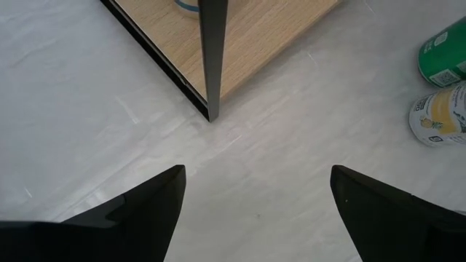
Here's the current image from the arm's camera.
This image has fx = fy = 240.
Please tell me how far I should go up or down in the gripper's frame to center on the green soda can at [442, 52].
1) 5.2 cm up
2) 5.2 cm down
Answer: 1
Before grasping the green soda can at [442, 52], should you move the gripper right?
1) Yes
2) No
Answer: 1
